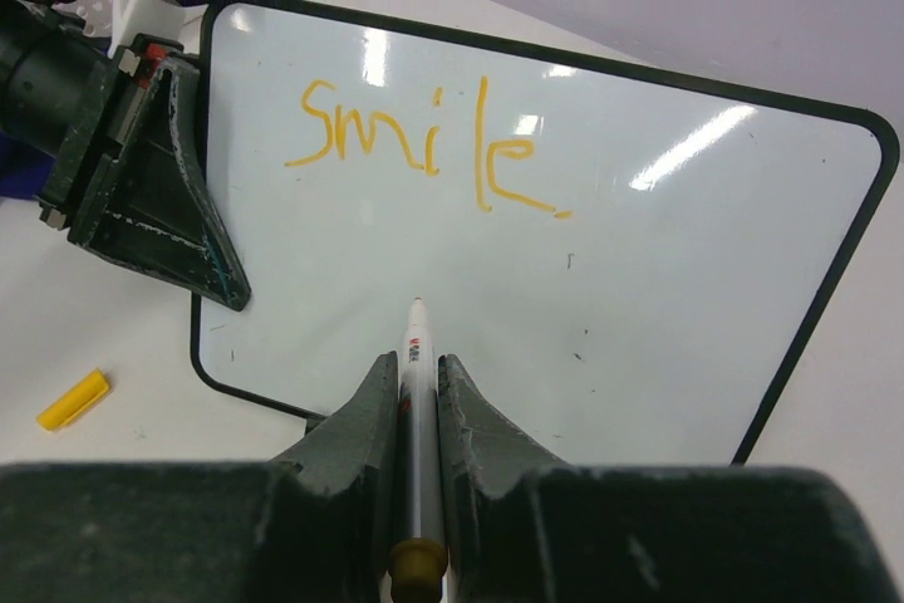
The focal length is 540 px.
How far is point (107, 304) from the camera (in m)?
0.363
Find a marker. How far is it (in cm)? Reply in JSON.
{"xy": [418, 553], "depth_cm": 7.7}
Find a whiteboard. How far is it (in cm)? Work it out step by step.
Position in the image: (625, 233)
Endpoints: (211, 190), (822, 303)
Apparent size = √((822 − 211)² + (303 − 190)²) = 621 px
Actual size ≈ 28.8 cm
Depth = focal length × actual size / apparent size = 540 × 28.8 / 621 = 25.0 cm
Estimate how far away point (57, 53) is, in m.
0.243
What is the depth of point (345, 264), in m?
0.271
